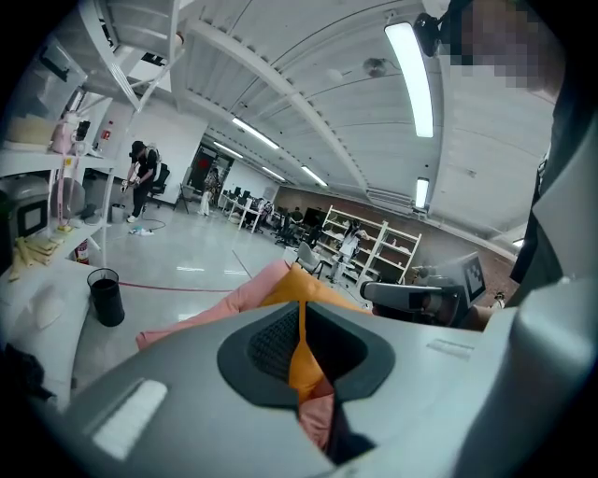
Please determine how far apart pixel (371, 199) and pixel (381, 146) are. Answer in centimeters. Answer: 212.2
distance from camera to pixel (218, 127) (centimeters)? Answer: 338.7
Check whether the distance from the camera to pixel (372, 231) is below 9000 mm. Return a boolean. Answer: True
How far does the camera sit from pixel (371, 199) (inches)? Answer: 157.5
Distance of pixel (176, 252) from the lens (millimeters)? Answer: 1611
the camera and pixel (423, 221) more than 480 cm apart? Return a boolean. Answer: False
